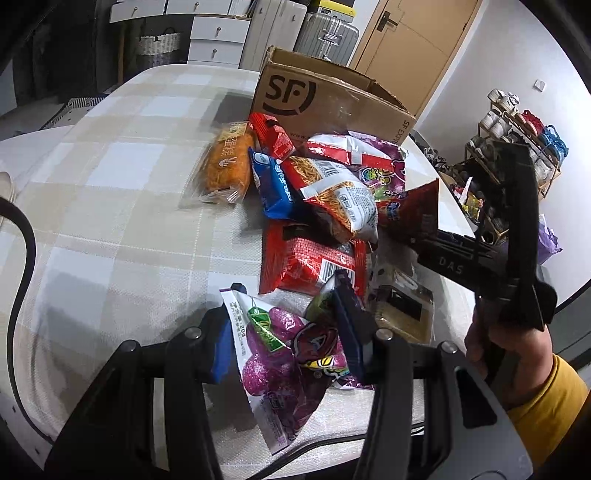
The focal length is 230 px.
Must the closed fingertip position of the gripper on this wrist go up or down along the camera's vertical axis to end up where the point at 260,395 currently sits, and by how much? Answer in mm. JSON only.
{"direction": "down", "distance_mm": 39}

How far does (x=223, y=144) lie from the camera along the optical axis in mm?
198

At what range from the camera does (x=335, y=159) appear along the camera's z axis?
0.602 feet

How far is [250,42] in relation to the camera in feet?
3.604

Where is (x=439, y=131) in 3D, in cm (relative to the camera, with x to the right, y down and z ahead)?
(161.0, -111.6, 191.5)

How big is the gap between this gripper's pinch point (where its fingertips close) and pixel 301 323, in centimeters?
3.1

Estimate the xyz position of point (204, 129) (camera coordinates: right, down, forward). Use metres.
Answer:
(-0.113, -0.135, 0.259)

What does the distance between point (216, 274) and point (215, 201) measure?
6.6cm

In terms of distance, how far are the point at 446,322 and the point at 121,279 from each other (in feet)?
1.030

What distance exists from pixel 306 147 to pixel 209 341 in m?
0.161

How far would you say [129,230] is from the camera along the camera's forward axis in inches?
5.98

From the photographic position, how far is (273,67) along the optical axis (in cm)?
18.3

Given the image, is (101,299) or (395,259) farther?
(395,259)

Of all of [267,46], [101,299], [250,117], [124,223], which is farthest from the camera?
[267,46]

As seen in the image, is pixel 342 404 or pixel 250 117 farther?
pixel 250 117

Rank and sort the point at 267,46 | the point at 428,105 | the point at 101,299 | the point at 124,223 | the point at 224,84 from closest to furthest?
the point at 101,299
the point at 124,223
the point at 224,84
the point at 267,46
the point at 428,105

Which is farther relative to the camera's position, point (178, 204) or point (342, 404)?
point (178, 204)

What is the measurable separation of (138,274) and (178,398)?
12.7 cm

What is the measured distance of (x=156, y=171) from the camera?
0.650 feet

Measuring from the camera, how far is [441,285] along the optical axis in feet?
0.755

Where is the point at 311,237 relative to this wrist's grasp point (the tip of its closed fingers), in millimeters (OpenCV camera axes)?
(14, -32, 31)

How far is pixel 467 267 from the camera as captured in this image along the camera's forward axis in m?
0.147

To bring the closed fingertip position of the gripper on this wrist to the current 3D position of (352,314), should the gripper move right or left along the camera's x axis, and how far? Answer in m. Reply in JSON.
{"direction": "right", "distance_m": 0.023}

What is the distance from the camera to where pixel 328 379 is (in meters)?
0.086

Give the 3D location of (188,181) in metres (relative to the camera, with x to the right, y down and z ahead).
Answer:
(-0.099, -0.050, 0.200)

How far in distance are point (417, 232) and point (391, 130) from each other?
142 millimetres

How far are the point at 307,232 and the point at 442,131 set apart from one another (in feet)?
8.497
